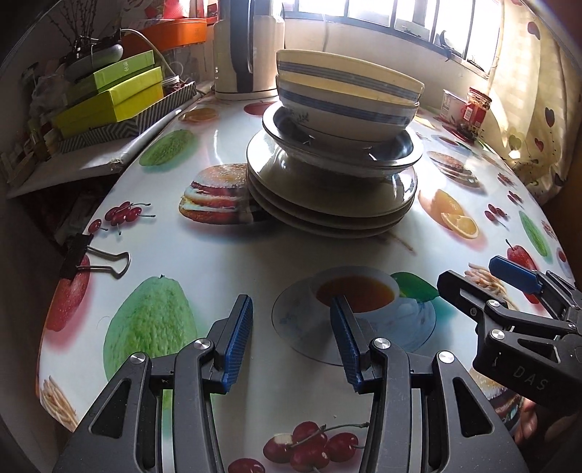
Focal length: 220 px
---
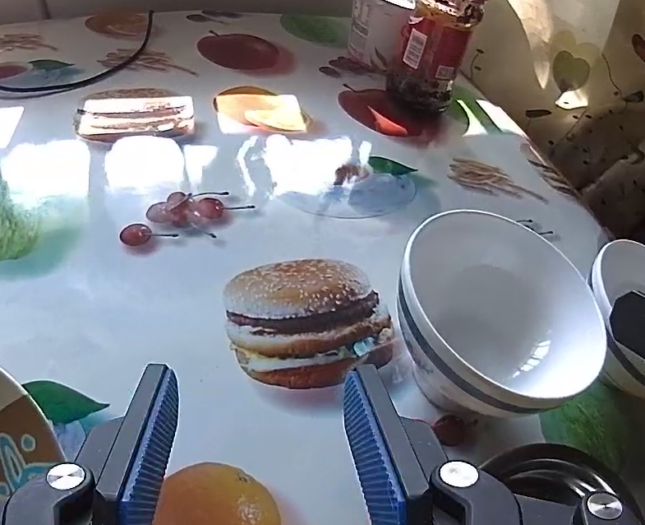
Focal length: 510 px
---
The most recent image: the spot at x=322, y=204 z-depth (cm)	34.1
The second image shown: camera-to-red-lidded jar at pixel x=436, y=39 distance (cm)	40.0
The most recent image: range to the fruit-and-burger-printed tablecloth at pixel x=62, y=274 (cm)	25.2
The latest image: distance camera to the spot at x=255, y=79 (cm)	43.8
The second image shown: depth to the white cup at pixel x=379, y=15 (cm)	45.4
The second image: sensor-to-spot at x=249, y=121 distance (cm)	38.8
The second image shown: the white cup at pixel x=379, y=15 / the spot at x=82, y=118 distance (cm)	29.7
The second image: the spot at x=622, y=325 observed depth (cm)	15.6
